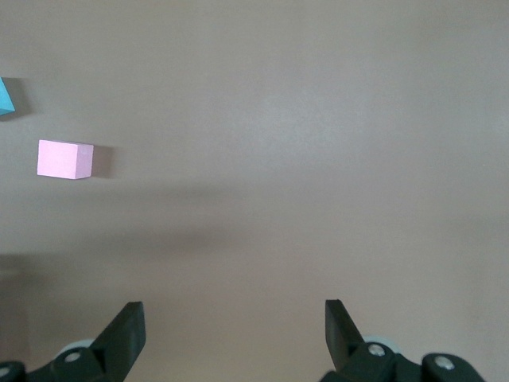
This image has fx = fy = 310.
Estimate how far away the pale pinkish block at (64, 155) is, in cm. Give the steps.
Physical size ≈ 5.9 cm
Endpoints: (63, 177), (66, 141)
Size in the image = √((66 - 63)² + (177 - 141)²) = 36 px
Distance from the camera = focal length × physical size / size in the image = 310 × 5.9 / 36 = 50.8 cm
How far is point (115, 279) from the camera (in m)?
0.60
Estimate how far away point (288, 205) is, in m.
0.60
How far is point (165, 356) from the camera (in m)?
0.62
